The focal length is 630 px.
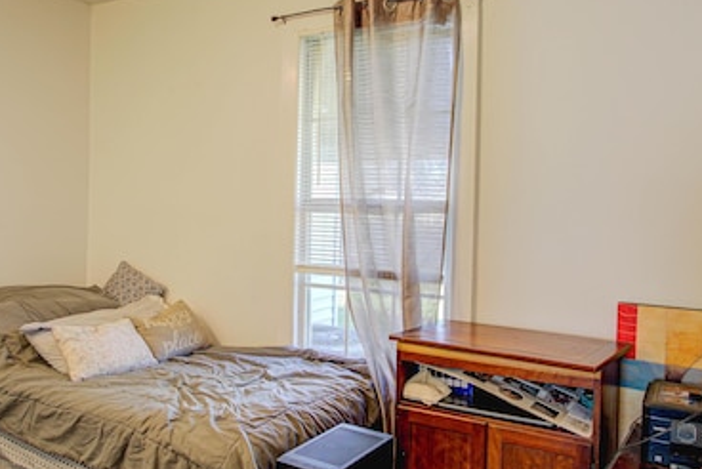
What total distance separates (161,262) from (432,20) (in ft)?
7.04

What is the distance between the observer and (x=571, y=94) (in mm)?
2637

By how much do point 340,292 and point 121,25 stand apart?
2283mm

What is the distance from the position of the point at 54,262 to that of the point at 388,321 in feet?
7.45

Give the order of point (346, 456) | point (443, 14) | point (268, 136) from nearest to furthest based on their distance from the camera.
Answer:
point (346, 456)
point (443, 14)
point (268, 136)

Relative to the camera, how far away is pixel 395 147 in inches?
114

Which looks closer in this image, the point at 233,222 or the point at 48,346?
the point at 48,346

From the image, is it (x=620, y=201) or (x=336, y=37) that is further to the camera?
(x=336, y=37)

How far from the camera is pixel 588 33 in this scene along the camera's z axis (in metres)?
2.60

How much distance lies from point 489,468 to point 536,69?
5.34 feet

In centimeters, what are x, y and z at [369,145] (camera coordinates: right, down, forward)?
(8, -42, 298)

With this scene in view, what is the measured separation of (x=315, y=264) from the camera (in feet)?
10.8

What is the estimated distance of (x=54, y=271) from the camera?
390cm

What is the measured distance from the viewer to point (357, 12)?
118 inches

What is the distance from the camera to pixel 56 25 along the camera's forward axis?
3860 millimetres

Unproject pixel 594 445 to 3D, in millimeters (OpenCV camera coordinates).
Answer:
(803, 698, 2119)

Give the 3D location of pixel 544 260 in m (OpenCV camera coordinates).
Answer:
(0.82, 0.11, 2.70)

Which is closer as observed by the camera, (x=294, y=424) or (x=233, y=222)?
(x=294, y=424)

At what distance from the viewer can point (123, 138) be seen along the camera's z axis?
397 centimetres

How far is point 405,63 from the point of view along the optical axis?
2.88m

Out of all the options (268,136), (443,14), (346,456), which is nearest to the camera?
(346,456)

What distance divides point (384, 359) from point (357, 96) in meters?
1.25

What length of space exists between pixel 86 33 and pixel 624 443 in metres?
3.86
